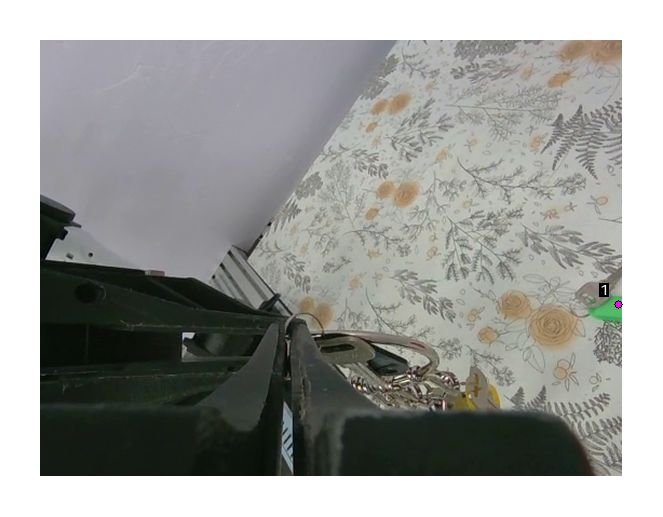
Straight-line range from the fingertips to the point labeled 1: 13 inches.
